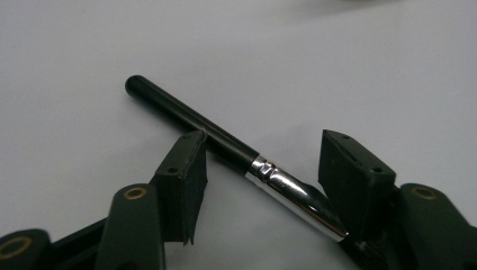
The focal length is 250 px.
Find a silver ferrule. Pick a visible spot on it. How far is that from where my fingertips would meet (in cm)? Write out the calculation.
Where the fingertips would meet: at (259, 151), depth: about 11.4 cm
Silver ferrule: at (298, 196), depth: about 10.0 cm
Forward = object depth - fingertip depth = 10.0 - 11.4 = -1.4 cm
Right of the fingertips: about 1.5 cm
Down from the fingertips: about 1.8 cm
Straight-line distance = sqrt(forward^2 + right^2 + down^2) = sqrt((-1.4)^2 + 1.5^2 + 1.8^2) = 2.7 cm
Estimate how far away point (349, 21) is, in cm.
16.9
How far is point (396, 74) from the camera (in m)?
0.150
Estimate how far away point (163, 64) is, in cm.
13.7
